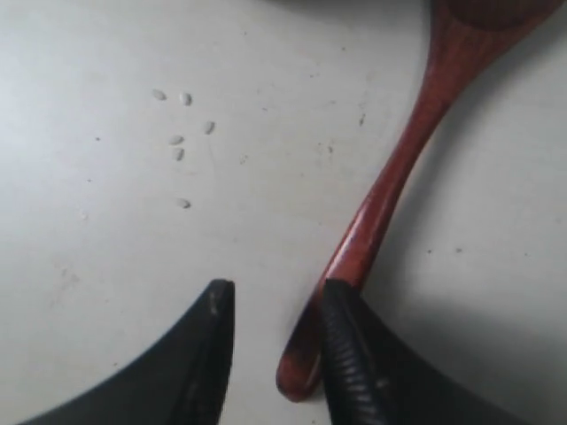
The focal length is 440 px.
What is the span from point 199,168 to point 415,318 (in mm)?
88

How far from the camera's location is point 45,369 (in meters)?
0.162

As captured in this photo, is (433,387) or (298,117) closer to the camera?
(433,387)

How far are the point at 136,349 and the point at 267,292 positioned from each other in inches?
2.03

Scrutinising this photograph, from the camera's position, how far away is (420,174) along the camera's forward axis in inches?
5.58

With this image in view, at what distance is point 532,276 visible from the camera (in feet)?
0.444

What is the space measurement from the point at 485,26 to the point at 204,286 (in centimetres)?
12.2

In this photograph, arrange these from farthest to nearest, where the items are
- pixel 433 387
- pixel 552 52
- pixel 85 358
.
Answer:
pixel 85 358 → pixel 552 52 → pixel 433 387

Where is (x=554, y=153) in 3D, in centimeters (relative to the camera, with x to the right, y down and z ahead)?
(8.4, -1.2, 13.6)

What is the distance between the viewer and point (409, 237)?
0.142 metres

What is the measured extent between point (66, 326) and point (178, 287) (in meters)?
0.046

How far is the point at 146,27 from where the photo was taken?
159 millimetres

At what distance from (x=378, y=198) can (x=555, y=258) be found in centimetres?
5.6

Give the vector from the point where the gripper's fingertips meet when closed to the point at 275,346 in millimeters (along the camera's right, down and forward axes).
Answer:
(-2, 20, 28)

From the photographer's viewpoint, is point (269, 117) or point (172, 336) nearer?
point (172, 336)

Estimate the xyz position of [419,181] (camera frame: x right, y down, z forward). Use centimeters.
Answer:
(4.4, -0.4, 14.2)

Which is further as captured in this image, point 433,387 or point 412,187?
point 412,187

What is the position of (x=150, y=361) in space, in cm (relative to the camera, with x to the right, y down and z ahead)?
(-2.3, 2.9, 7.7)

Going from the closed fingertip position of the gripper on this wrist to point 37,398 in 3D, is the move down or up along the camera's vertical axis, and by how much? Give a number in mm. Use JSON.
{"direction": "down", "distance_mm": 44}

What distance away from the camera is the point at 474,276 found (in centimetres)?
13.8

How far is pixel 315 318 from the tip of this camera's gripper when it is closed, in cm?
2.6

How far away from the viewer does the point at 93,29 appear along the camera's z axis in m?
0.163

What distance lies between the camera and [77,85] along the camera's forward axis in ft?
0.536

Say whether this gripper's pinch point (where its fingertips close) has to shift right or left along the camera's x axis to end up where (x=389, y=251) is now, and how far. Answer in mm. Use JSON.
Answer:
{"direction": "right", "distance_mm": 36}

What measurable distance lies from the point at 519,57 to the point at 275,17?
0.080 m

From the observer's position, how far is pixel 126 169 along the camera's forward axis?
15.9 centimetres

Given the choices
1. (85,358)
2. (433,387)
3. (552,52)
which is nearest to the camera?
(433,387)
